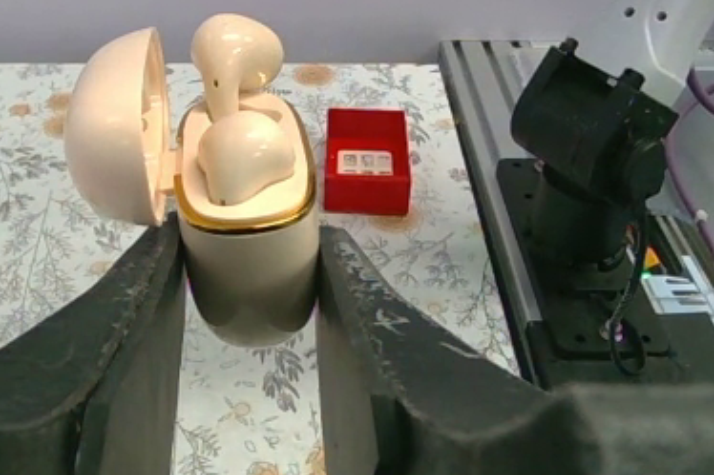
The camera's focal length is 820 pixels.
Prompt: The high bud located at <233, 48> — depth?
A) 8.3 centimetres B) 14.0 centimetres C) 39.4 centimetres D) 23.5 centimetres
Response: B

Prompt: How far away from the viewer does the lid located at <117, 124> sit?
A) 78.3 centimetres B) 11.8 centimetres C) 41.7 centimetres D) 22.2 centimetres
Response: B

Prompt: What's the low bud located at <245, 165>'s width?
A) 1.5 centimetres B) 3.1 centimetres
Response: A

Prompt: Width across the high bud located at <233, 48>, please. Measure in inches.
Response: 0.6 inches

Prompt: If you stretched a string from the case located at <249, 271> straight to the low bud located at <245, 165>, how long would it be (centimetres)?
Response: 1.6 centimetres

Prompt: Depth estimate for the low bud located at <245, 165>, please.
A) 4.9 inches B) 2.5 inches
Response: A

